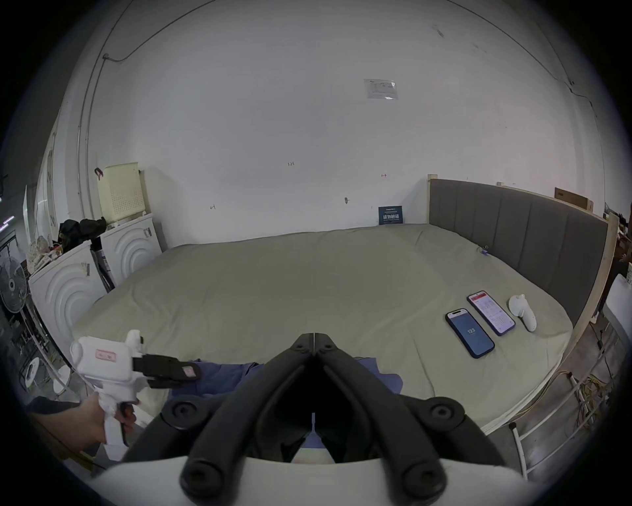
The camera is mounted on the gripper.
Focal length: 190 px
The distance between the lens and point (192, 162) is 109.9cm.
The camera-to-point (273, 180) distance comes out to 116.3cm.
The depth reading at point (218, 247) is 112.6cm.
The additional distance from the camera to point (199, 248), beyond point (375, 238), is 20.4cm.
